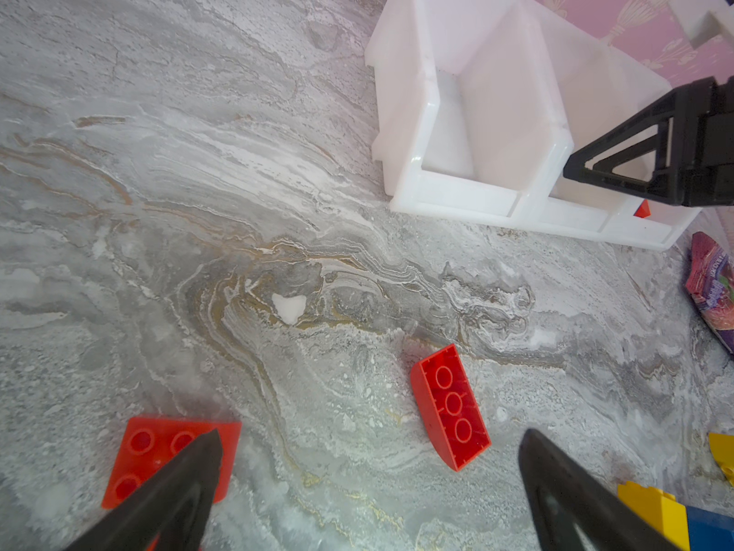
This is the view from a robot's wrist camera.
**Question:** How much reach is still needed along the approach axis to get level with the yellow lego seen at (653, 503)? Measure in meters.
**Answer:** I'd say 0.077 meters.

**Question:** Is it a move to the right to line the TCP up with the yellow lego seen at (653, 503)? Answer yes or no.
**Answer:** Yes

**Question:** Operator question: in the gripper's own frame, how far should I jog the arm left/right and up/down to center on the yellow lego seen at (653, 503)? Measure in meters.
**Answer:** The gripper should go 0.226 meters right and 0.176 meters down.

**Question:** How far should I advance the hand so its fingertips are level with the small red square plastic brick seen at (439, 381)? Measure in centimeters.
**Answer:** 9.1 centimeters forward.

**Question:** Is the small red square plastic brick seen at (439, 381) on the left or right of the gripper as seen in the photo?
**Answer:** From what I can see, right.

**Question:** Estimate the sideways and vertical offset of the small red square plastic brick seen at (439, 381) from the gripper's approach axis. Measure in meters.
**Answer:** Shift 0.048 meters right and 0.066 meters down.

